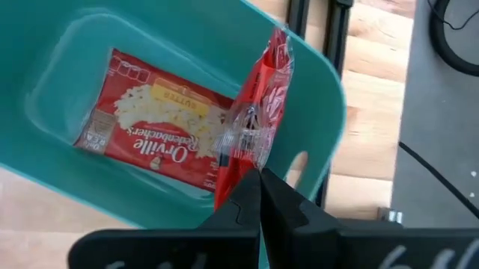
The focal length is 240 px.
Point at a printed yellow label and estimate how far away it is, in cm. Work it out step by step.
Location: (165, 94)
Edge pixels: (151, 89), (208, 111)
Size in the image = sqrt((208 - 151)^2 + (111 - 89)^2) = 61 px
True size: about 6.4 cm
Distance = focal length * true size / size in the image = 240 * 6.4 / 61 = 25.2 cm
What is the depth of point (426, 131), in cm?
129.6
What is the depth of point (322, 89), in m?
0.189
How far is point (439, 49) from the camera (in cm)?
133.2
